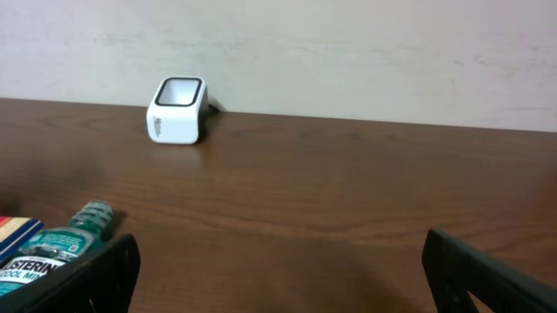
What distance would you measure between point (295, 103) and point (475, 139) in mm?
352

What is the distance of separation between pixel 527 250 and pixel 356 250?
19.2 cm

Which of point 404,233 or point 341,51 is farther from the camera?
point 341,51

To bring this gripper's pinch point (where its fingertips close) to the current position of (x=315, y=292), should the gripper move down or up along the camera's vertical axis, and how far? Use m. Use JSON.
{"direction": "down", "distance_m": 0.093}

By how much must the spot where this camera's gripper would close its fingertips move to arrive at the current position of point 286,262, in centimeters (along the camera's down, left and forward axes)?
(7.5, -1.1, 19.5)

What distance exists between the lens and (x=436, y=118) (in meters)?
0.563

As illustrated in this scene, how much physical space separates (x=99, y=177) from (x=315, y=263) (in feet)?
1.063

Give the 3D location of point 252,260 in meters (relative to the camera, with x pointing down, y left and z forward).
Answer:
(0.108, 0.024, 0.291)

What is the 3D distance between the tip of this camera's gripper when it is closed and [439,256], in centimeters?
5.1

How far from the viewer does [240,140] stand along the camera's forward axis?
508 millimetres

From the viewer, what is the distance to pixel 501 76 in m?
0.511

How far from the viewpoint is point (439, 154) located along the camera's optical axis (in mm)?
483

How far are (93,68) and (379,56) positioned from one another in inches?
22.97

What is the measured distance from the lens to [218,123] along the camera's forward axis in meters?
0.566

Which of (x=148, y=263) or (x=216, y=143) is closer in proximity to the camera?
(x=148, y=263)

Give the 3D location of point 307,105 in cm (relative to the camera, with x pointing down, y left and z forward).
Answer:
(-10.2, -6.5, 58.0)

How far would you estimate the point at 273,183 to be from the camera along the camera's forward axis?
15.89 inches

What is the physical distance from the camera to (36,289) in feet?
0.209

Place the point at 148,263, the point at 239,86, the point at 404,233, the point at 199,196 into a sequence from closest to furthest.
the point at 148,263
the point at 404,233
the point at 199,196
the point at 239,86

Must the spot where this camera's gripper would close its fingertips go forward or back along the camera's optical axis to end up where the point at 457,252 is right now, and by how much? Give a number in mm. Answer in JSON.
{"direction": "back", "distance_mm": 19}

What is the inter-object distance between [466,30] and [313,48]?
26.2 cm

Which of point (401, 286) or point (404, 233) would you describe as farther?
point (404, 233)

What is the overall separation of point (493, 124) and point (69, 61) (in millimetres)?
885

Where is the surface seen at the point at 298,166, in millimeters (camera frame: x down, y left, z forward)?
(17, -34, 440)

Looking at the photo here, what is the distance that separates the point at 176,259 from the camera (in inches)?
11.38

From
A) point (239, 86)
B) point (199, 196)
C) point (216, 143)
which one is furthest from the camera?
point (239, 86)

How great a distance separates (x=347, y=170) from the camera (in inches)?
17.11
